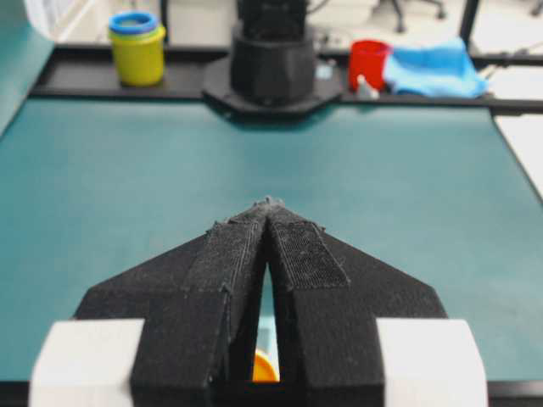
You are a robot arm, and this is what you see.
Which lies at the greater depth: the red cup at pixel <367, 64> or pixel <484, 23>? pixel <484, 23>
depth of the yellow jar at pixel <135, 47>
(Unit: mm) 886 mm
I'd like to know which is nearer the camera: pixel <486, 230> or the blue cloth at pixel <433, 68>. pixel <486, 230>
